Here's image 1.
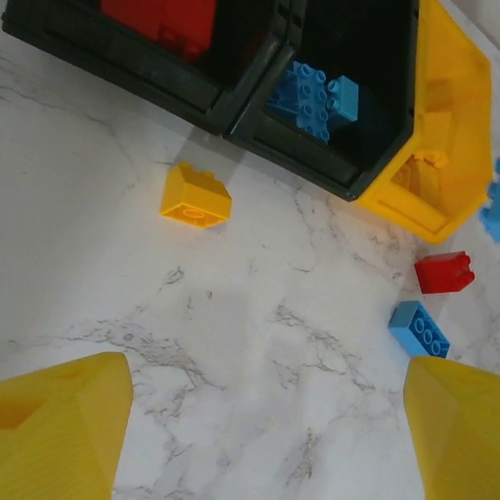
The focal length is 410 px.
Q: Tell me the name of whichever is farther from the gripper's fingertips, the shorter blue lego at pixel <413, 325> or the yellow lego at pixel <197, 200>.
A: shorter blue lego
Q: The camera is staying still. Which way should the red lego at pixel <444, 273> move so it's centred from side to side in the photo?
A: left
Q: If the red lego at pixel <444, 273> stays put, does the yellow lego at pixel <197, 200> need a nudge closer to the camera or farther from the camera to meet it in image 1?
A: farther
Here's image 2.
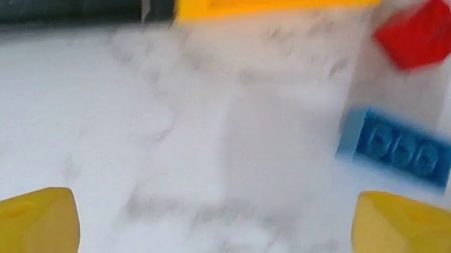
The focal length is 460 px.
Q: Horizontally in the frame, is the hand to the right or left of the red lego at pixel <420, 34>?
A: left
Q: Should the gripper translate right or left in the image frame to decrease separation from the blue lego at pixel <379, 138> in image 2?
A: right
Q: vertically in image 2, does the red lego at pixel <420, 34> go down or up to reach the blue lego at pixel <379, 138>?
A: down
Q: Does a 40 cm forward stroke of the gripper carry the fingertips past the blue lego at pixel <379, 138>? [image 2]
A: yes
